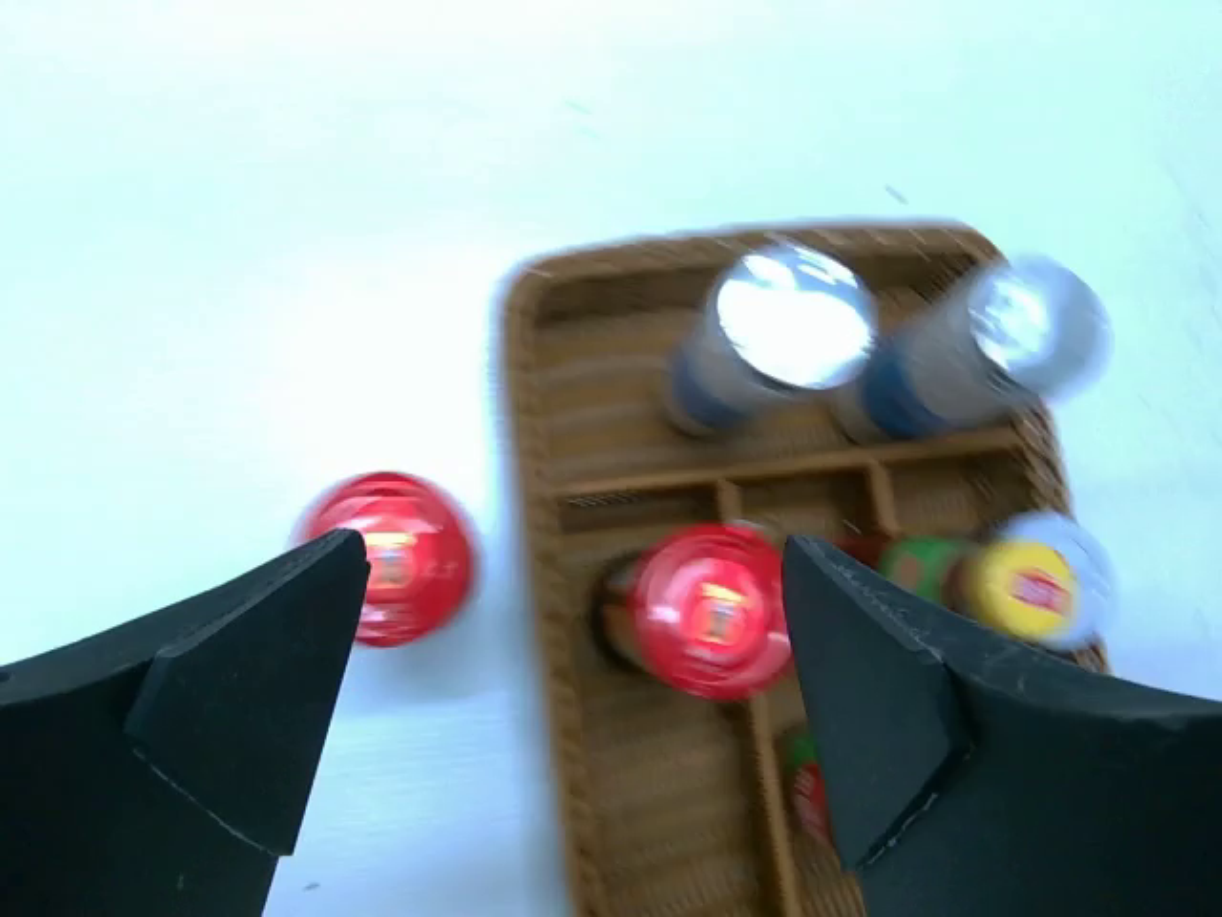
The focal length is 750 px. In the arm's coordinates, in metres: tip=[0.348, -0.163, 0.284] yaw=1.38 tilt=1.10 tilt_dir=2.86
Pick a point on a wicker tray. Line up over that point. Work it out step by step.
Wicker tray: at (676, 826)
Spot straight below the gripper: (502, 594)
Error right in the image ≈ 0.096 m
Error up in the image ≈ -0.122 m
Image right, in the arm's axes = (cos(yaw), sin(yaw)) = (cos(1.38), sin(1.38)) = (0.190, 0.982)
Image up, in the arm's axes = (-sin(yaw), cos(yaw)) = (-0.982, 0.190)
Move = error right * image right + error up * image up = 0.096 * (0.190, 0.982) + (-0.122) * (-0.982, 0.190) = (0.138, 0.071) m
Goal = tip + move = (0.348, -0.163) + (0.138, 0.071) = (0.486, -0.092) m
Distance to move = sqrt(0.138^2 + 0.071^2) = 0.155 m
Lined up before moving (within 0.02 m)? 0.155 >= 0.02, so no
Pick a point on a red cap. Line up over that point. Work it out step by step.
Red cap: at (707, 591)
Spot straight below the gripper: (502, 594)
Error right in the image ≈ 0.068 m
Error up in the image ≈ -0.003 m
Image right, in the arm's axes = (cos(yaw), sin(yaw)) = (cos(1.38), sin(1.38)) = (0.190, 0.982)
Image up, in the arm's axes = (-sin(yaw), cos(yaw)) = (-0.982, 0.190)
Move = error right * image right + error up * image up = 0.068 * (0.190, 0.982) + (-0.003) * (-0.982, 0.190) = (0.016, 0.066) m
Goal = tip + move = (0.348, -0.163) + (0.016, 0.066) = (0.364, -0.097) m
Distance to move = sqrt(0.016^2 + 0.066^2) = 0.068 m
Lined up before moving (within 0.02 m)? 0.068 >= 0.02, so no
